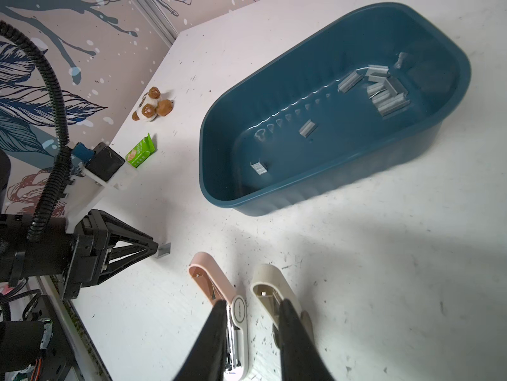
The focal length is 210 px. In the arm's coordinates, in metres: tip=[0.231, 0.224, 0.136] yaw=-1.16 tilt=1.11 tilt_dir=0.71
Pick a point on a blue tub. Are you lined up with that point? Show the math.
Blue tub: at (309, 181)
Where the gripper would land if it went straight down: (321, 319)
Gap right in the picture: about 0.021 m, ignoring height (the point only appears left of the landing spot because of the viewpoint)
Gap up in the picture: about 0.093 m
Picture right, in the arm's axes = (cos(yaw), sin(yaw)) = (cos(-1.16), sin(-1.16)) = (0.399, -0.917)
Picture up, in the arm's axes = (-sin(yaw), cos(yaw)) = (0.917, 0.399)
Move = gap right * picture right + gap up * picture up = 0.021 * (0.399, -0.917) + 0.093 * (0.917, 0.399) = (0.094, 0.018) m
Target = tip + move = (0.231, 0.224) + (0.094, 0.018) = (0.325, 0.242) m
Length of the move = sqrt(0.094^2 + 0.018^2) = 0.096 m
Lined up (within 0.02 m)? 0.096 >= 0.02, so no
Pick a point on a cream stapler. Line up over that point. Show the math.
Cream stapler: at (270, 285)
Where the gripper would land if it went straight down: (321, 319)
Gap right in the picture: about -0.014 m
Gap up in the picture: about 0.018 m
Picture right, in the arm's axes = (cos(yaw), sin(yaw)) = (cos(-1.16), sin(-1.16)) = (0.399, -0.917)
Picture up, in the arm's axes = (-sin(yaw), cos(yaw)) = (0.917, 0.399)
Move = gap right * picture right + gap up * picture up = -0.014 * (0.399, -0.917) + 0.018 * (0.917, 0.399) = (0.011, 0.020) m
Target = tip + move = (0.231, 0.224) + (0.011, 0.020) = (0.242, 0.244) m
Length of the move = sqrt(0.011^2 + 0.020^2) = 0.023 m
Lined up before the move (within 0.02 m)? 0.023 >= 0.02, so no
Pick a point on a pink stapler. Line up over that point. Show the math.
Pink stapler: at (212, 280)
Where the gripper would land if it went straight down: (321, 319)
Gap right in the picture: about -0.078 m
Gap up in the picture: about 0.029 m
Picture right, in the arm's axes = (cos(yaw), sin(yaw)) = (cos(-1.16), sin(-1.16)) = (0.399, -0.917)
Picture up, in the arm's axes = (-sin(yaw), cos(yaw)) = (0.917, 0.399)
Move = gap right * picture right + gap up * picture up = -0.078 * (0.399, -0.917) + 0.029 * (0.917, 0.399) = (-0.005, 0.083) m
Target = tip + move = (0.231, 0.224) + (-0.005, 0.083) = (0.226, 0.307) m
Length of the move = sqrt((-0.005)^2 + 0.083^2) = 0.083 m
Lined up before the move (within 0.02 m)? 0.083 >= 0.02, so no
